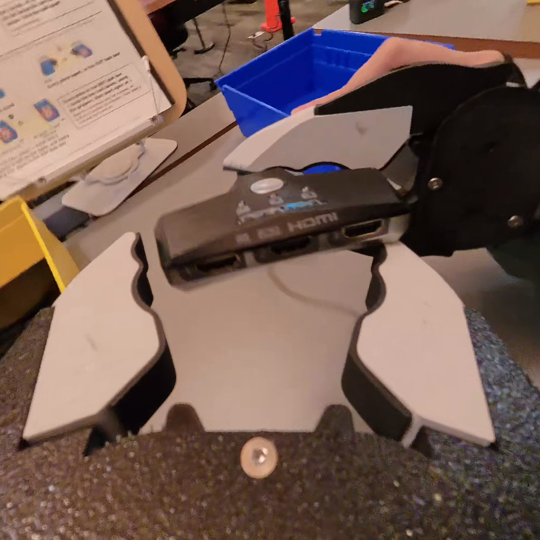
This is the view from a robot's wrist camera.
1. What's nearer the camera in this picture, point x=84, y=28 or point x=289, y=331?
Point x=289, y=331 is in front.
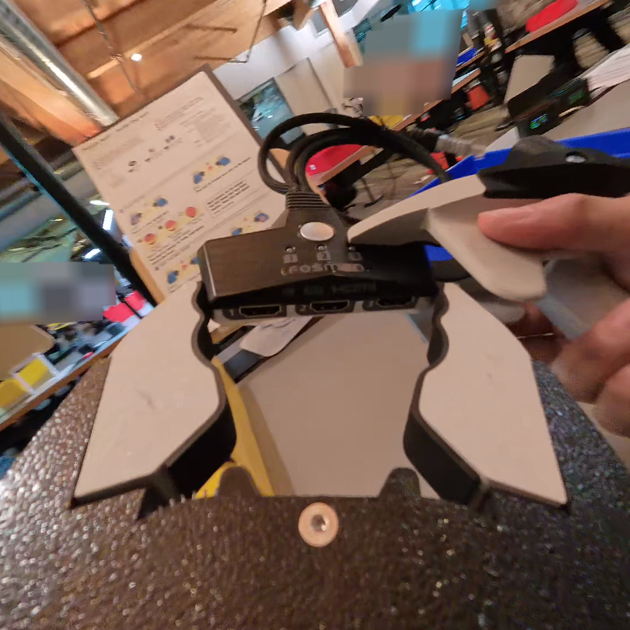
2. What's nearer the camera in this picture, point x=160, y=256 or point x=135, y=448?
Point x=135, y=448 is in front.
